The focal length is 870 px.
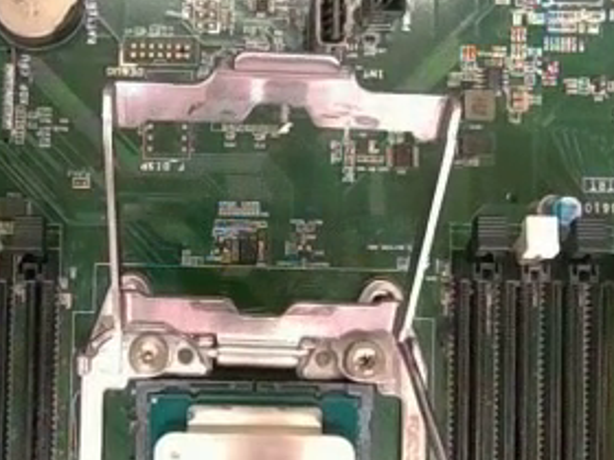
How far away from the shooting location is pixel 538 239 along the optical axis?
182 millimetres

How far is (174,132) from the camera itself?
7.48 inches

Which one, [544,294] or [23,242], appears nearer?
[23,242]

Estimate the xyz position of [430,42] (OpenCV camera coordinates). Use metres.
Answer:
(0.028, -0.042, 0.200)

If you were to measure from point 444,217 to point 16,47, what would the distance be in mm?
103

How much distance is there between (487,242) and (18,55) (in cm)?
11.0

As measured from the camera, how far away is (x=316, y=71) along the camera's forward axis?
7.14 inches

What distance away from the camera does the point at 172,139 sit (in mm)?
192

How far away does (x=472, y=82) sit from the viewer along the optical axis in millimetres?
201

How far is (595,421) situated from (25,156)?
0.138 meters

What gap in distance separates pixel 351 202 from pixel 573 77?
58 millimetres

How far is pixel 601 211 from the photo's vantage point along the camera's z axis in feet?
0.667

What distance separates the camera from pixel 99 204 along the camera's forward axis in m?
0.190

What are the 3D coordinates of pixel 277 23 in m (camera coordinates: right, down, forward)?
(-0.007, -0.047, 0.196)

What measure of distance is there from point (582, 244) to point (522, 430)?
0.044 meters

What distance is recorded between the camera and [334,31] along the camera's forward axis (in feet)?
0.610

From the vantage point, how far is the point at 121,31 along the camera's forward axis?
19.2 cm

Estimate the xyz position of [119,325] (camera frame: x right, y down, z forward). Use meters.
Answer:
(-0.040, 0.020, 0.183)
